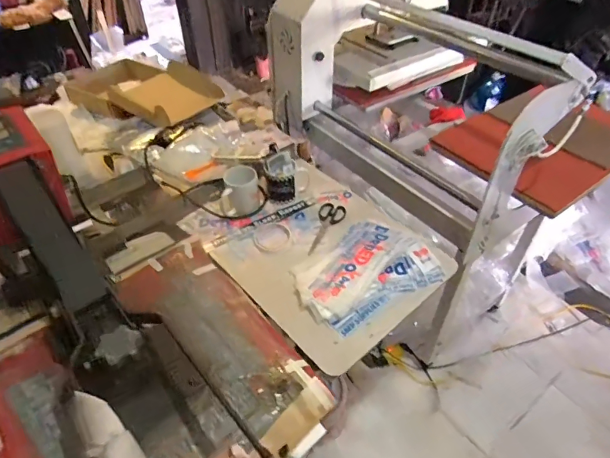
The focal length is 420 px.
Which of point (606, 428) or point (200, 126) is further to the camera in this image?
point (606, 428)

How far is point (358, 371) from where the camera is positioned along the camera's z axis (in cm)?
143.6

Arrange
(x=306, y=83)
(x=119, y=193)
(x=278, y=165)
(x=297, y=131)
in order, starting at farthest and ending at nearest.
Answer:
(x=297, y=131)
(x=306, y=83)
(x=119, y=193)
(x=278, y=165)

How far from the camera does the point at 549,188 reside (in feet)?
4.505

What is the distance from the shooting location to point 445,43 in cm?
116.0

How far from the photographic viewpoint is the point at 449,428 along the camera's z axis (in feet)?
4.523

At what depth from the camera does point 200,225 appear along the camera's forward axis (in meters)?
0.998

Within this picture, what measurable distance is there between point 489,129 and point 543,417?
95.6 cm

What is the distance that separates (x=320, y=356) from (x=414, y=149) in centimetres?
89.0

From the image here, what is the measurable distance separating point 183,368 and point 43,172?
1.211 feet

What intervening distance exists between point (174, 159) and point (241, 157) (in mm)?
189

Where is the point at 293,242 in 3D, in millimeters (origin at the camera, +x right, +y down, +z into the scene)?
(-26, 30, 972)

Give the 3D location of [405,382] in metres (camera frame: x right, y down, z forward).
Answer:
(0.344, 0.525, 1.445)

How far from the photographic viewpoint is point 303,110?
53.95 inches

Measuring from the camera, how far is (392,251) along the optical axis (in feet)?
2.997

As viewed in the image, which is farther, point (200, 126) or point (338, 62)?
point (338, 62)

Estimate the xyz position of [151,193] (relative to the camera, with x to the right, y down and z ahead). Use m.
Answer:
(-0.430, -0.098, 1.178)

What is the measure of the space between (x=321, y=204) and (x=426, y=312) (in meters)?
0.525

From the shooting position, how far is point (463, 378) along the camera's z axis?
1464mm

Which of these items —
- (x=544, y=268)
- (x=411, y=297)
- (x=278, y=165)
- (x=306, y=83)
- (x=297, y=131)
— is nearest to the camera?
(x=411, y=297)

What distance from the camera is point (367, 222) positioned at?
99.6 centimetres

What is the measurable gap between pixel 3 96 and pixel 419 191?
6.876 feet

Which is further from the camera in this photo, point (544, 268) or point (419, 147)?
point (544, 268)
